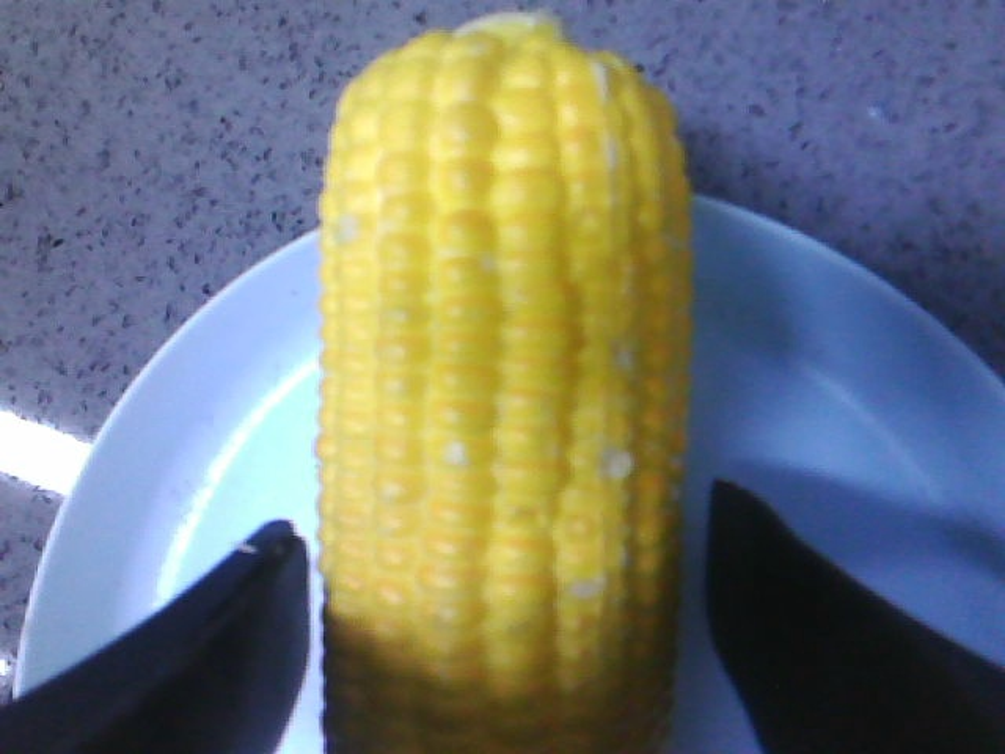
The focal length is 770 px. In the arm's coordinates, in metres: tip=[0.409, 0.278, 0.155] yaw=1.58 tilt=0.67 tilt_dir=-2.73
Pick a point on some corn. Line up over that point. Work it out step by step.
Corn: at (507, 200)
Spot straight below the gripper: (517, 571)
Gap right in the image ~ 0.012 m
Gap up in the image ~ 0.041 m
Image right, in the arm's axes = (cos(yaw), sin(yaw)) = (cos(1.58), sin(1.58)) = (-0.009, 1.000)
Image up, in the arm's axes = (-sin(yaw), cos(yaw)) = (-1.000, -0.009)
Move = gap right * image right + gap up * image up = 0.012 * (-0.009, 1.000) + 0.041 * (-1.000, -0.009) = (-0.041, 0.012) m
Goal = tip + move = (0.409, 0.278) + (-0.041, 0.012) = (0.368, 0.290) m
Distance to move = sqrt((-0.041)**2 + 0.012**2) = 0.043 m
Lined up to begin with (within 0.02 m)? 0.043 >= 0.02, so no
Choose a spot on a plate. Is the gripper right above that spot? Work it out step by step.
Plate: at (839, 404)
Spot straight below the gripper: (517, 571)
Gap right in the image ~ 0.049 m
Gap up in the image ~ 0.026 m
Image right, in the arm's axes = (cos(yaw), sin(yaw)) = (cos(1.58), sin(1.58)) = (-0.009, 1.000)
Image up, in the arm's axes = (-sin(yaw), cos(yaw)) = (-1.000, -0.009)
Move = gap right * image right + gap up * image up = 0.049 * (-0.009, 1.000) + 0.026 * (-1.000, -0.009) = (-0.026, 0.049) m
Goal = tip + move = (0.409, 0.278) + (-0.026, 0.049) = (0.383, 0.327) m
Distance to move = sqrt((-0.026)**2 + 0.049**2) = 0.055 m
Lined up (within 0.02 m)? 0.055 >= 0.02, so no
